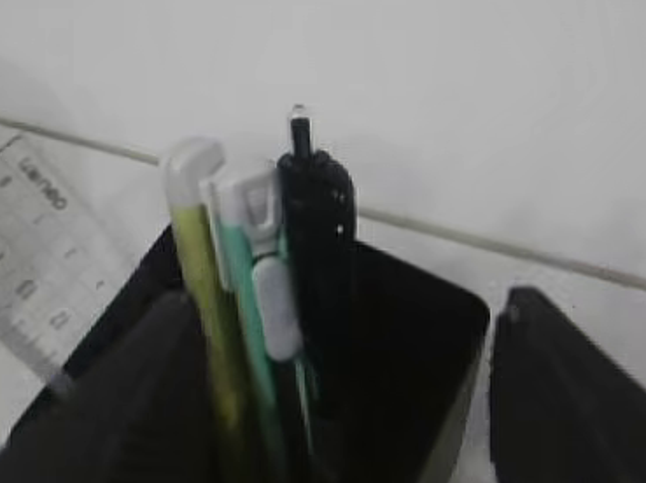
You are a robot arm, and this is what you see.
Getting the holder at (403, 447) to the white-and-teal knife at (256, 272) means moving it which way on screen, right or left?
left
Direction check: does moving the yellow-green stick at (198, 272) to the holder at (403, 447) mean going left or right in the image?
right
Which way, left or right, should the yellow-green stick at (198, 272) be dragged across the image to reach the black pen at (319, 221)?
right
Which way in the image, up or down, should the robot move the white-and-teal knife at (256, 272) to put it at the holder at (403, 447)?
down
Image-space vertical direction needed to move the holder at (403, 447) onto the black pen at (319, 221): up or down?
up
